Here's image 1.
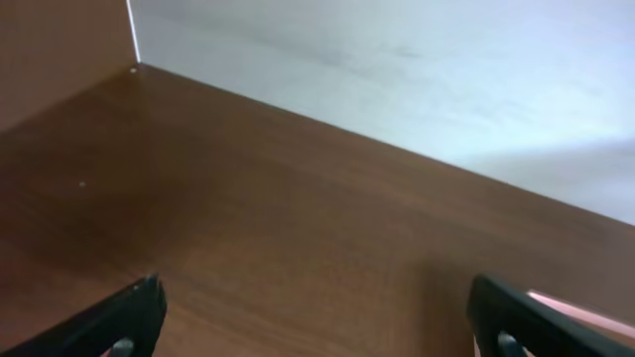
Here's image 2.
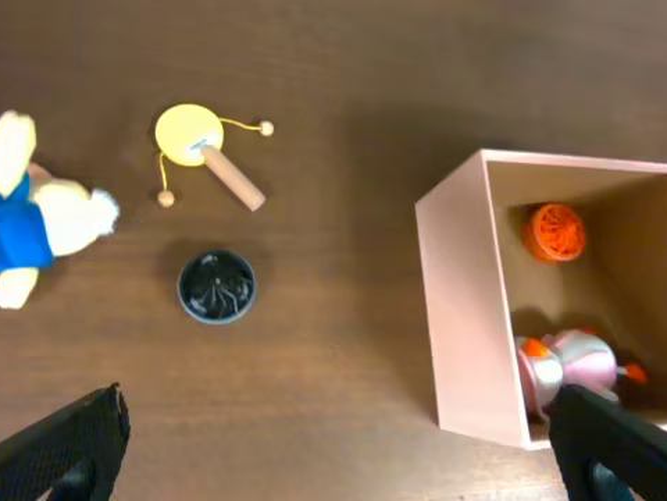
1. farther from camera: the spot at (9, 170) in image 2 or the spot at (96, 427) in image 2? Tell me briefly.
The spot at (9, 170) in image 2.
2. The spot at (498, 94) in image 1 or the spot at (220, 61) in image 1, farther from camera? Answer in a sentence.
That would be the spot at (220, 61) in image 1.
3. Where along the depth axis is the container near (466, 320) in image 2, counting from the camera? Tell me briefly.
0.313 m.
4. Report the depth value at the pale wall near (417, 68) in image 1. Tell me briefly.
Approximately 0.528 m.
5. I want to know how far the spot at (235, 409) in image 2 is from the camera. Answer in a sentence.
I'd say 0.313 m.
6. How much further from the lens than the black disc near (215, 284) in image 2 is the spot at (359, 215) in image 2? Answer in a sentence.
That's about 0.070 m.
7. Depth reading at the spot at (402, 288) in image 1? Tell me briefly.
About 0.404 m from the camera.
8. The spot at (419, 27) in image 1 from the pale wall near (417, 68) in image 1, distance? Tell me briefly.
Around 0.064 m, point to point.
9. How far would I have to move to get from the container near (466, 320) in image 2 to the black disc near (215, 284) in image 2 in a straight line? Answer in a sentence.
They're about 0.174 m apart.
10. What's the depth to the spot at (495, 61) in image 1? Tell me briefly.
Estimated at 0.485 m.
